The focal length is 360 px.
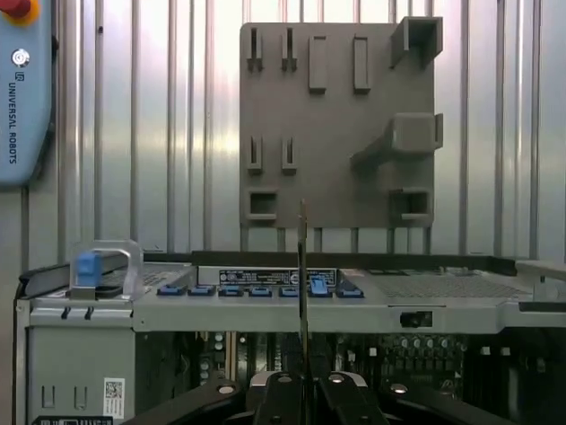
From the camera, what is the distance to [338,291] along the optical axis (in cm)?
23.8

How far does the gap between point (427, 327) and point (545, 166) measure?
290mm

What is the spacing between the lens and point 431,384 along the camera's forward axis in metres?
0.365

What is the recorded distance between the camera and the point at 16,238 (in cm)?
37.7

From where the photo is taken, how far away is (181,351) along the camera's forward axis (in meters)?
0.312

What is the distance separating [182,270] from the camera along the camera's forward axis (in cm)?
33.0

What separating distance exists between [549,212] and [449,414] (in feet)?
1.265

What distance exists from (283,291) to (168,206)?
0.199 meters

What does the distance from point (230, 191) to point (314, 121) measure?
0.115 metres

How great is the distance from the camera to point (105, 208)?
379 mm

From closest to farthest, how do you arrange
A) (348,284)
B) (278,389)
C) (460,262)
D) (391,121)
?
(278,389) < (391,121) < (348,284) < (460,262)

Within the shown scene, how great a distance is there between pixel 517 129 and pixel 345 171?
19.6 cm

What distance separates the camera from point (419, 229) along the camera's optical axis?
0.386 meters

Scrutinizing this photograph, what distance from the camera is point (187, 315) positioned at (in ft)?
0.695

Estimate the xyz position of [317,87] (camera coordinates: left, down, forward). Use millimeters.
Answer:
(-35, -128, 367)

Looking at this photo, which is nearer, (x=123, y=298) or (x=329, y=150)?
(x=123, y=298)

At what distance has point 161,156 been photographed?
38.1 cm

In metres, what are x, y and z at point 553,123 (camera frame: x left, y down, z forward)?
(-0.297, -0.097, 0.389)

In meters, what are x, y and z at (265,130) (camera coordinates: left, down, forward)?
(0.018, -0.086, 0.376)

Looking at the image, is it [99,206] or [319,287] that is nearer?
[319,287]

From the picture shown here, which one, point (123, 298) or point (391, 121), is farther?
point (391, 121)

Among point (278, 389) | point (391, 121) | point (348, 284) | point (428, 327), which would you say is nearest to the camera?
point (278, 389)

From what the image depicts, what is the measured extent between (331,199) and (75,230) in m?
0.276
